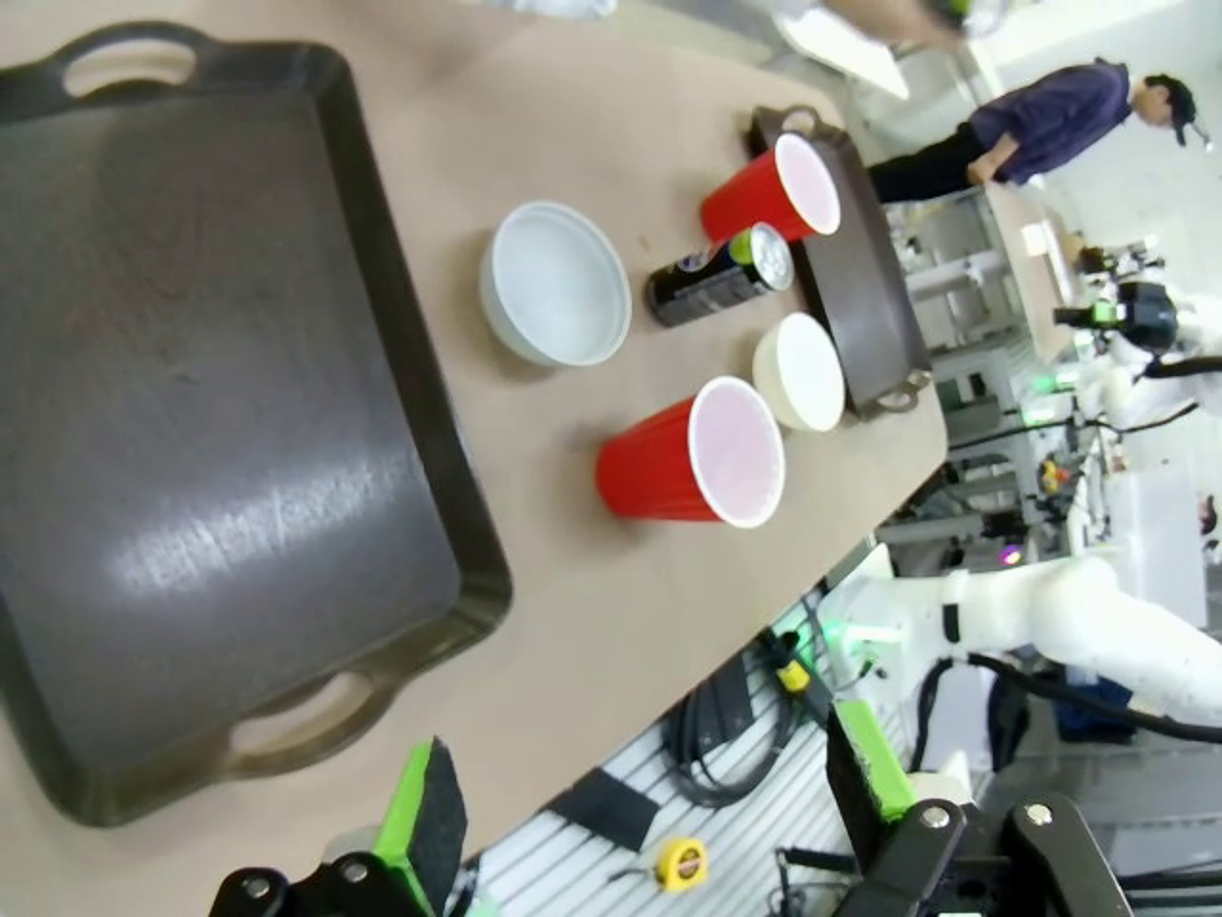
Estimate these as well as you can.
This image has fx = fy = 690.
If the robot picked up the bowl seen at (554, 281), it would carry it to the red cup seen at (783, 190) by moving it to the right in the frame.
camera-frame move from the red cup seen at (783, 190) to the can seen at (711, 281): 7 centimeters left, 10 centimeters down and 5 centimeters back
